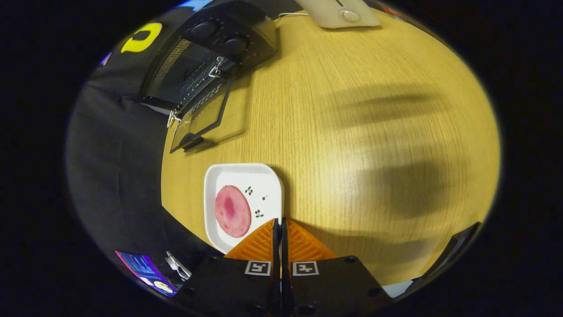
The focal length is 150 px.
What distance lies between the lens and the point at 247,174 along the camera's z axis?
0.619 feet

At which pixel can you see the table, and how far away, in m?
(353, 130), 0.130 m

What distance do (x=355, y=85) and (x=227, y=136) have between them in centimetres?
21.4

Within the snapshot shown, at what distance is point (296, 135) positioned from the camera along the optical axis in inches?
6.60

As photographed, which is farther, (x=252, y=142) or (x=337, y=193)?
(x=252, y=142)

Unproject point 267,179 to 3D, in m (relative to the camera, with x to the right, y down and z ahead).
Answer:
(-0.017, 0.029, 0.171)

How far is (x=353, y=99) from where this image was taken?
13.2 cm

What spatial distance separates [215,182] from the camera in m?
0.219

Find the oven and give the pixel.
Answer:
(207,62)

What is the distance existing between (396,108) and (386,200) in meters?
0.104

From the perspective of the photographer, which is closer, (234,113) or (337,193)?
(337,193)

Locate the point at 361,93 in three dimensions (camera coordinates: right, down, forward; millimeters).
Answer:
(87, -81, 127)

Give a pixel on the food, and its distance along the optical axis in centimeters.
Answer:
(232, 211), 18.6 centimeters

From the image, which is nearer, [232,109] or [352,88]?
[352,88]

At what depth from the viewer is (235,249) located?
0.082 meters

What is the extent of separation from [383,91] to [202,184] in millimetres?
340

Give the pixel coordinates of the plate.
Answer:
[267,181]

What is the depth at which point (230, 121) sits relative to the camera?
0.244m

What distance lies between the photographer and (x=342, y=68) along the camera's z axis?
14.3cm

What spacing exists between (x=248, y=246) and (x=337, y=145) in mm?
130

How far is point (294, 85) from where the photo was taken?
0.596ft
